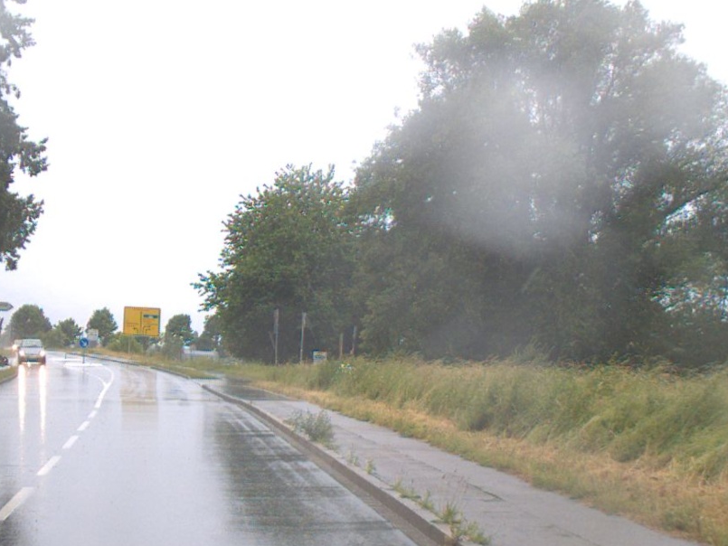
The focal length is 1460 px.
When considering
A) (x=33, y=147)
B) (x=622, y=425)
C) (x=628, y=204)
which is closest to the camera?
(x=622, y=425)

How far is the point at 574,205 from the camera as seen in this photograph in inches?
2829

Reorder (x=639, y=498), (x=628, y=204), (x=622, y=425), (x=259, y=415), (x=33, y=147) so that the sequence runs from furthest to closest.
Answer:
(x=628, y=204)
(x=33, y=147)
(x=259, y=415)
(x=622, y=425)
(x=639, y=498)

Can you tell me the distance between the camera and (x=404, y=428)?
982 inches

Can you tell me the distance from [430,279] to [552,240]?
6479mm

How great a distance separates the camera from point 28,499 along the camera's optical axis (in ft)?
48.2

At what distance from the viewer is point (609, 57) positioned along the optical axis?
2840 inches

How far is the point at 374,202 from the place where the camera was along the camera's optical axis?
236 ft

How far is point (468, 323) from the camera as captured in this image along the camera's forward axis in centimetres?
7011

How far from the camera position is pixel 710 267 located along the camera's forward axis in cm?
6670

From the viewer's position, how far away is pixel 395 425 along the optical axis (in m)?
26.5

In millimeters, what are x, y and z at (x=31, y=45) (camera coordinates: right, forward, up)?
(-15671, 68221, 10233)

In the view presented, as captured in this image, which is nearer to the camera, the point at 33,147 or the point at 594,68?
the point at 33,147

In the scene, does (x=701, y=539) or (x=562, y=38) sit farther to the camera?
(x=562, y=38)

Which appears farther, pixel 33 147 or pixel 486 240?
pixel 486 240

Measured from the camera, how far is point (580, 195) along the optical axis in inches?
2829

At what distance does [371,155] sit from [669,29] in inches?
594

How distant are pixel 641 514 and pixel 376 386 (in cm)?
2181

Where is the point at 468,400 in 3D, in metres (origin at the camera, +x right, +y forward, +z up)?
(1.85, 26.30, -2.16)

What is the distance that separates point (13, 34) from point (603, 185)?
99.9 feet

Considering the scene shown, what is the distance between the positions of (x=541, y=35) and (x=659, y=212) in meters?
11.7

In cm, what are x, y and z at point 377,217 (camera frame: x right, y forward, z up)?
(64, 7552, 271)

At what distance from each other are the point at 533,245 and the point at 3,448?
2632cm
